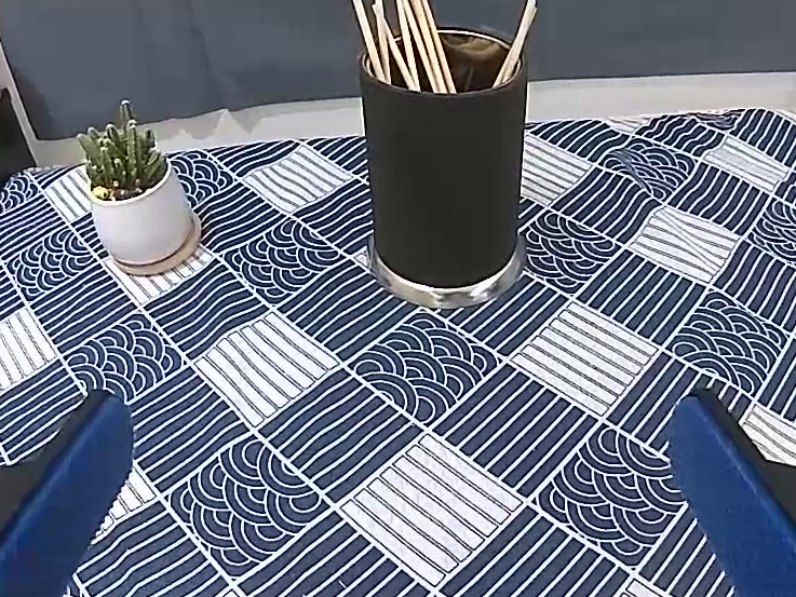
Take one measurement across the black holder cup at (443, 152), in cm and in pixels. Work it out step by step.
True size ≈ 19.7 cm
Opposite edges: (443, 29), (443, 308)
Size in the image = 308 − 29 = 279 px
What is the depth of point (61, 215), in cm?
58.1
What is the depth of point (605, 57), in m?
0.68
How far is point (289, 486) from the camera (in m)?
0.36
